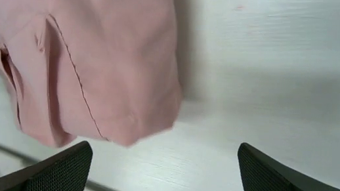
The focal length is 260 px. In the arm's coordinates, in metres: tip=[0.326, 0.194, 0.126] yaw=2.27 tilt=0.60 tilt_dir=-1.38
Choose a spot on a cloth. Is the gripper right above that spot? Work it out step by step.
Cloth: pixel (97, 54)
Going straight down, the gripper lands at: (234, 73)
Error right in the picture ≈ -0.085 m
Error up in the picture ≈ 0.027 m
Picture right, in the arm's axes = (cos(yaw), sin(yaw)) = (cos(2.27), sin(2.27)) = (-0.644, 0.765)
Picture up, in the arm's axes = (-sin(yaw), cos(yaw)) = (-0.765, -0.644)
Move = error right × picture right + error up × picture up = -0.085 × (-0.644, 0.765) + 0.027 × (-0.765, -0.644) = (0.034, -0.082) m
Target = tip + move = (0.326, 0.194) + (0.034, -0.082) = (0.360, 0.112) m
Length of the move = √(0.034² + (-0.082)²) = 0.089 m
Lined up (within 0.02 m)? 0.089 ≥ 0.02, so no
